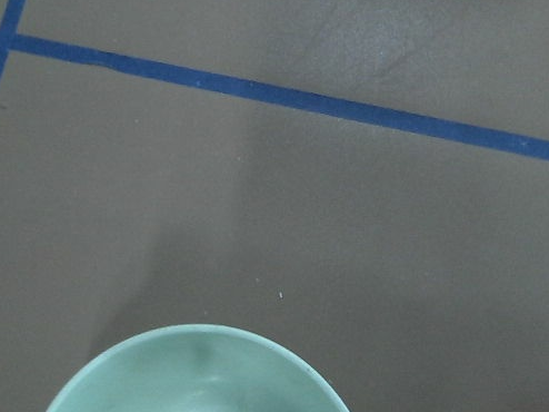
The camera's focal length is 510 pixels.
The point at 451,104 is 0 centimetres above the table.
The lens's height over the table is 26 centimetres.
